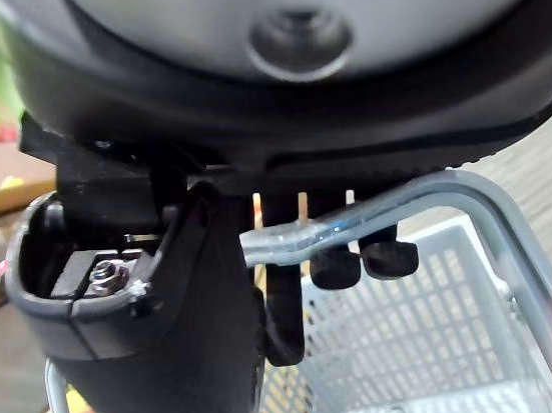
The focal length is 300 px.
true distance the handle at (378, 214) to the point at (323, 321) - 296mm.
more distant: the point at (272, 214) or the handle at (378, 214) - The point at (272, 214).
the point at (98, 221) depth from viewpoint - 57mm.
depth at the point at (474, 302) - 304mm.
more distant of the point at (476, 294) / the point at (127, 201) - The point at (476, 294).
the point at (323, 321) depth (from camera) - 354mm.
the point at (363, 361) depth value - 357mm.
